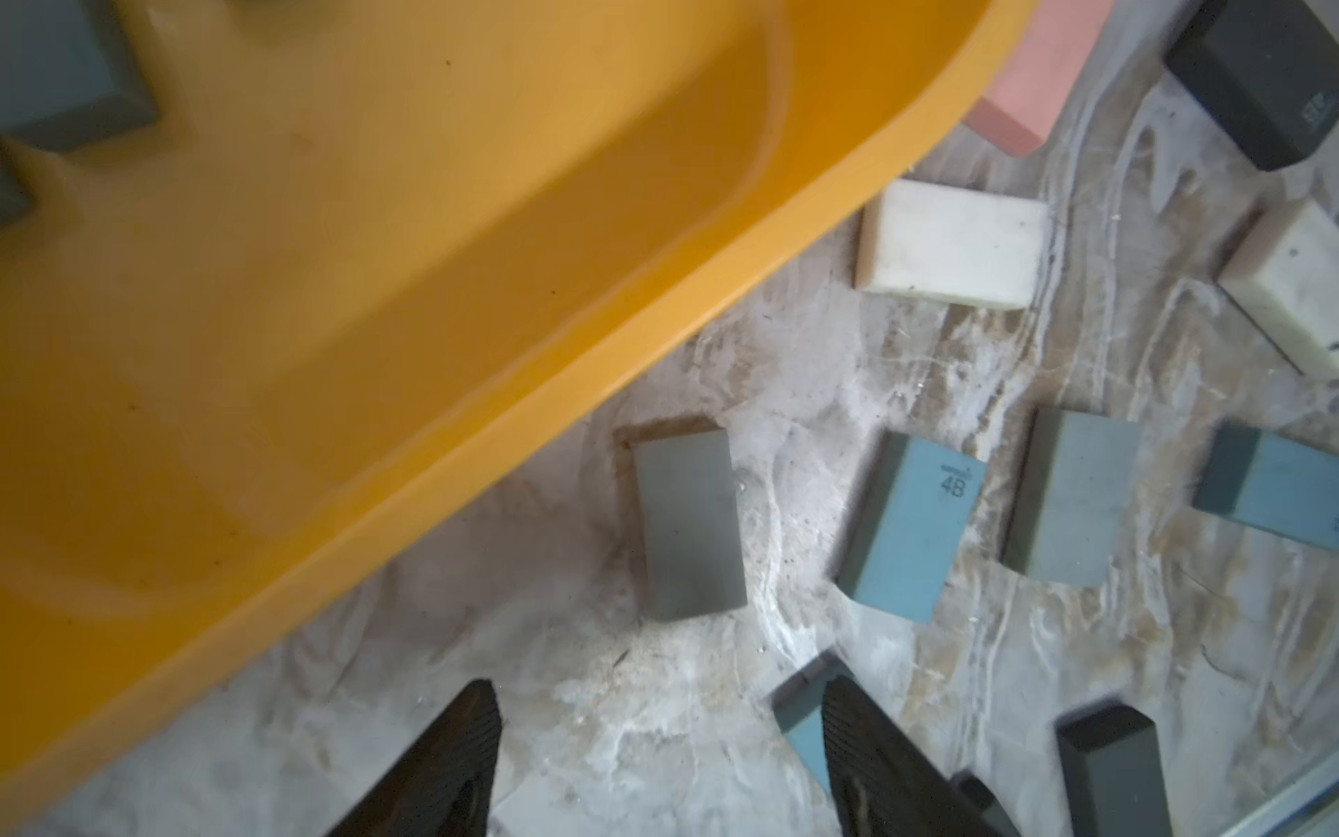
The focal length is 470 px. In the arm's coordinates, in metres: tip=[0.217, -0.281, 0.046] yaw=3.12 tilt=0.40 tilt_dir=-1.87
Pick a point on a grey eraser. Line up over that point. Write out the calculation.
Grey eraser: at (688, 522)
Where the gripper would land: (648, 621)
Gap right in the picture ≈ 0.009 m
Gap up in the picture ≈ 0.028 m
Picture right, in the arm's axes = (cos(yaw), sin(yaw)) = (cos(3.12), sin(3.12)) = (-1.000, 0.022)
Picture up, in the arm's axes = (-sin(yaw), cos(yaw)) = (-0.022, -1.000)
Move = gap right × picture right + gap up × picture up = 0.009 × (-1.000, 0.022) + 0.028 × (-0.022, -1.000) = (-0.010, -0.028) m
Goal = tip + move = (0.217, -0.281) + (-0.010, -0.028) = (0.207, -0.309) m
Length of the move = √((-0.010)² + (-0.028)²) = 0.030 m
Lined up already (within 0.02 m)? 0.030 ≥ 0.02, so no
